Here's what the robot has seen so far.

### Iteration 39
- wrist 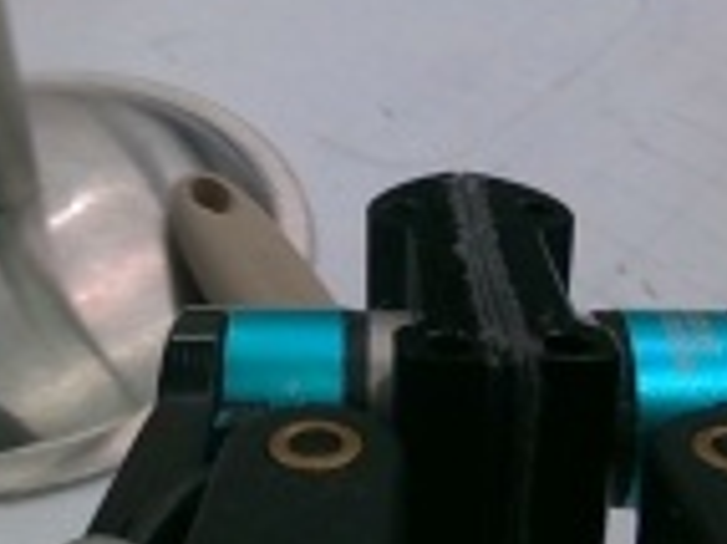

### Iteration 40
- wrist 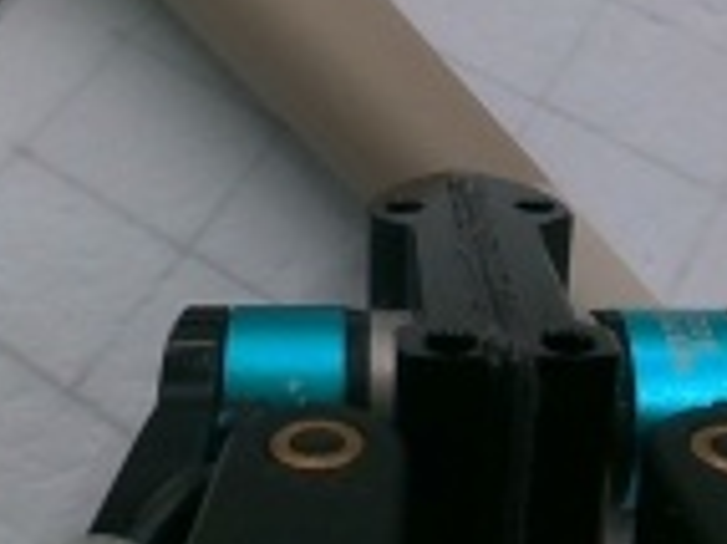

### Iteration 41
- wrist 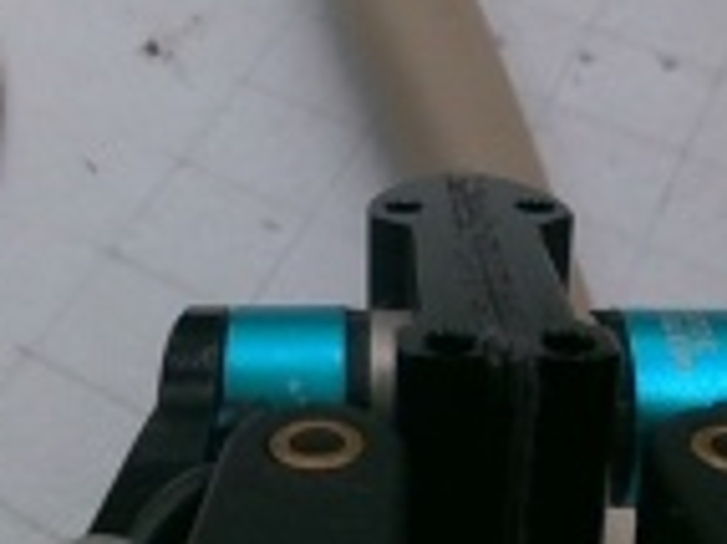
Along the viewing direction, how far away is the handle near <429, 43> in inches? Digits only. 6.8
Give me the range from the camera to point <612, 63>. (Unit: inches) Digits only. 7.5
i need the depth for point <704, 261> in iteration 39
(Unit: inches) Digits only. 11.3
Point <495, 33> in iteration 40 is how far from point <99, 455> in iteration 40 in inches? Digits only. 2.8
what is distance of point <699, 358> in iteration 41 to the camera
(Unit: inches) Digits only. 3.0
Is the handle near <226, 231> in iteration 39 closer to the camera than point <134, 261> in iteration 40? No.
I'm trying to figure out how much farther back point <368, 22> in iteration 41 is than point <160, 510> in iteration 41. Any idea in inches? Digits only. 4.4
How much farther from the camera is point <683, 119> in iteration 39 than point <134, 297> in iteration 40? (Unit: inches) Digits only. 8.2
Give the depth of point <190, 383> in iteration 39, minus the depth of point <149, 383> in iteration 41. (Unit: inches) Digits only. -3.1
